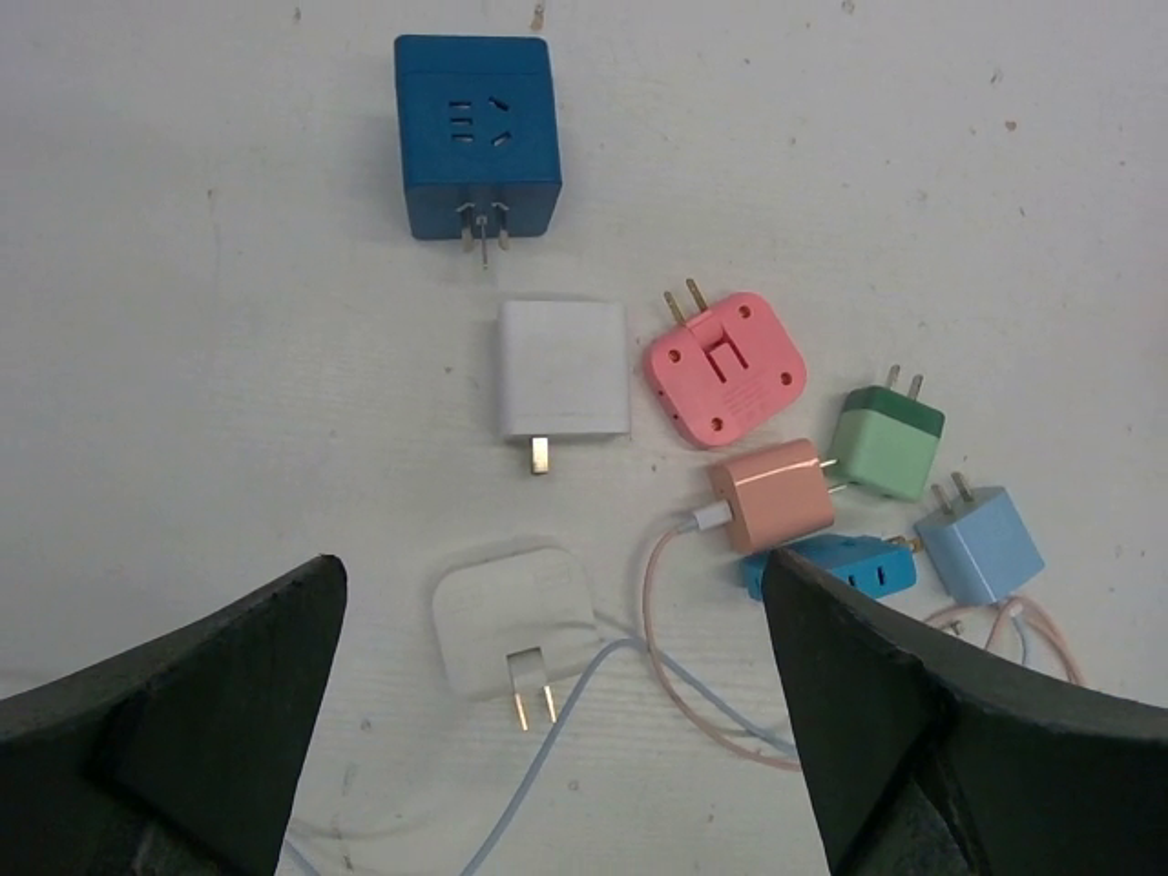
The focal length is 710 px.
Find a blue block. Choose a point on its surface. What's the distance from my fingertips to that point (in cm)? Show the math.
Where the fingertips would meet: at (556, 561), depth ≈ 14.8 cm
Blue block: at (477, 99), depth ≈ 26.4 cm
Forward = object depth - fingertip depth = 26.4 - 14.8 = 11.6 cm
Right of the fingertips ≈ -3.6 cm
Down from the fingertips ≈ -15.3 cm
Straight-line distance = sqrt(forward^2 + right^2 + down^2) = sqrt(11.6^2 + (-3.6)^2 + (-15.3)^2) = 19.5 cm
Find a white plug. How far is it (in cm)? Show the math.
Location: (561, 347)
Edge pixels: (500, 387), (628, 387)
Apparent span = 628 - 500 = 128 px
True span ≈ 5.2 cm
Depth = focal length * true span / apparent span = 710 * 5.2 / 128 = 28.8 cm
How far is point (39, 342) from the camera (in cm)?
28.3
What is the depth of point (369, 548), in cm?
30.1
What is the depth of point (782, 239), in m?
0.35
